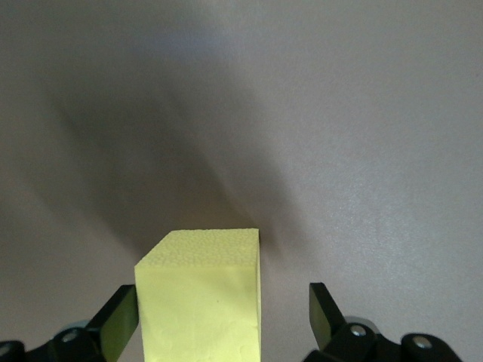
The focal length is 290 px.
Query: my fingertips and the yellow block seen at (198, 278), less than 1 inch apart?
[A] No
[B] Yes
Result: A
